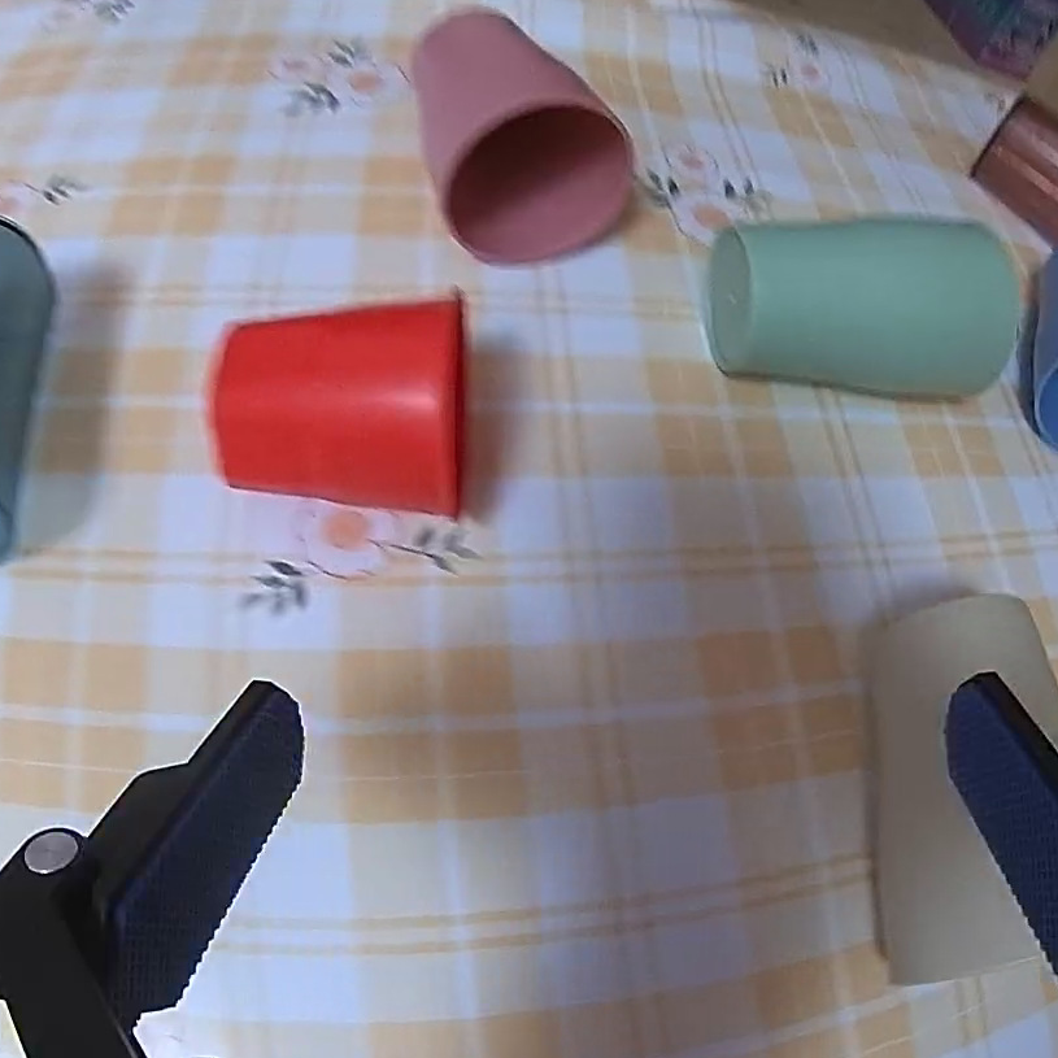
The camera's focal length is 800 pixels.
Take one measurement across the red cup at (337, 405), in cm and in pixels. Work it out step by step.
Physical size ≈ 5.0 cm
Edge pixels: (337, 312), (337, 501)
Apparent size = 501 − 312 = 189 px
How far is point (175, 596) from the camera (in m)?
0.201
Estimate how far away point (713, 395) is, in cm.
28.8
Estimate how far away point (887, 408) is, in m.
0.308
